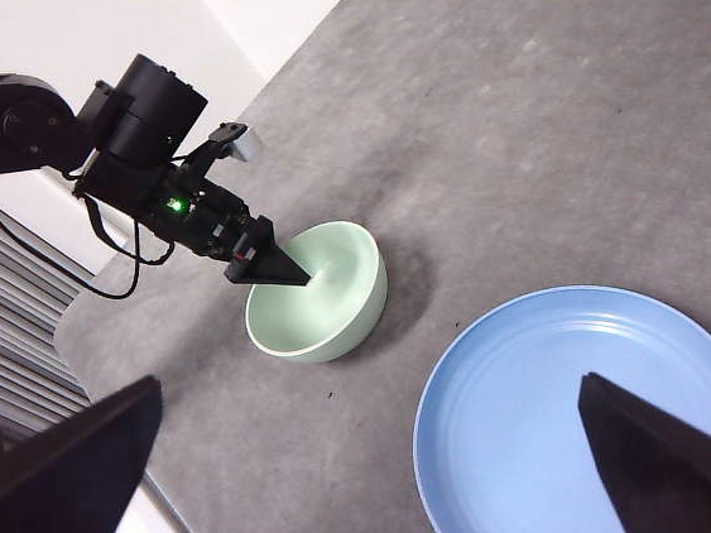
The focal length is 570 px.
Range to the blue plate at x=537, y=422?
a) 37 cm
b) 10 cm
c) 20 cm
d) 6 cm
a
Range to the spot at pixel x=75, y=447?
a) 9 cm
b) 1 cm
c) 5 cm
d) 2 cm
a
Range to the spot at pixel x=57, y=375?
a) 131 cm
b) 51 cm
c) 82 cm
a
